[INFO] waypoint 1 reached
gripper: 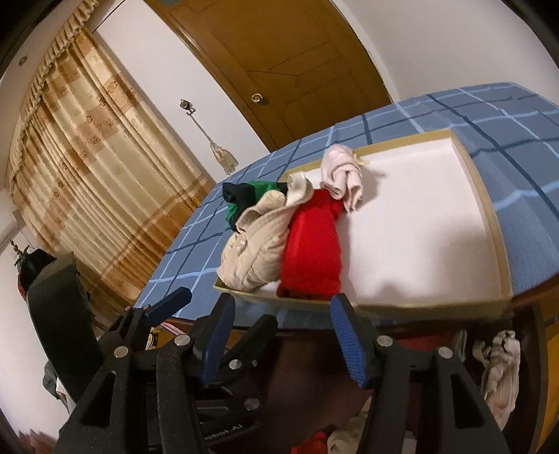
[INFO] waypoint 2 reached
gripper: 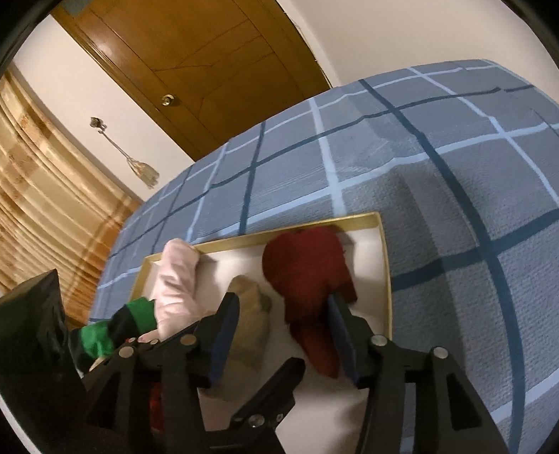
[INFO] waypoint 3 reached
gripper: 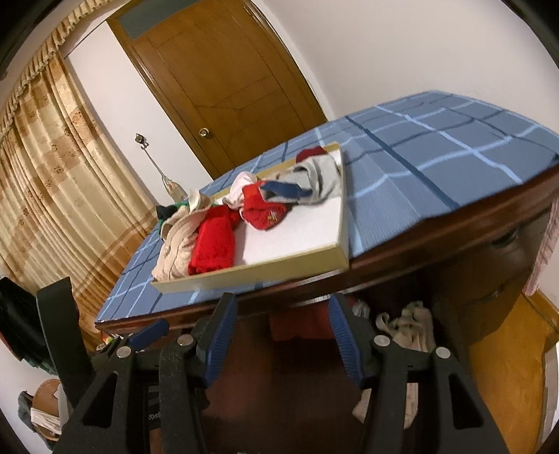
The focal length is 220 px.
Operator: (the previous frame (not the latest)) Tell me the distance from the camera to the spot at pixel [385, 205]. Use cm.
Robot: The spot at pixel [385, 205] is at a depth of 15.7 cm.
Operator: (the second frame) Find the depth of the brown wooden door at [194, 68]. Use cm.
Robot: Along the camera's viewing axis, the brown wooden door at [194, 68] is 83.3 cm out.
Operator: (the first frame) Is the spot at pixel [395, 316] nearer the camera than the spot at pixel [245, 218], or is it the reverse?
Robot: Between the spot at pixel [395, 316] and the spot at pixel [245, 218], the lens is nearest to the spot at pixel [395, 316].
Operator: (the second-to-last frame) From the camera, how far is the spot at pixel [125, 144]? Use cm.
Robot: The distance between the lens and the spot at pixel [125, 144] is 94.7 cm.
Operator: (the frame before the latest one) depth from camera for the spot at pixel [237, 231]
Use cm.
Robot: From the lens, the spot at pixel [237, 231] is about 23.6 cm away.
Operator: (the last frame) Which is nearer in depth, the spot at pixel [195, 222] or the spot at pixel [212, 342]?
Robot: Out of the spot at pixel [195, 222] and the spot at pixel [212, 342], closest to the camera is the spot at pixel [212, 342].
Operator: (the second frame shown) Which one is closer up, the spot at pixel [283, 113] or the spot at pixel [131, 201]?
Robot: Between the spot at pixel [131, 201] and the spot at pixel [283, 113], the nearer to the camera turns out to be the spot at pixel [283, 113].
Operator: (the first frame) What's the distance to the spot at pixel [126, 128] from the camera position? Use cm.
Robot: From the lens, the spot at pixel [126, 128] is about 104.7 cm away.
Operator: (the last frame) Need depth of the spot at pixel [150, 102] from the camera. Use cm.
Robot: As far as I can tell, the spot at pixel [150, 102] is 107.7 cm from the camera.
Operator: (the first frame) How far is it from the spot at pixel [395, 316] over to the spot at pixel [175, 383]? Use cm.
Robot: Measured point to point, the spot at pixel [395, 316] and the spot at pixel [175, 383] are 15.0 cm apart.
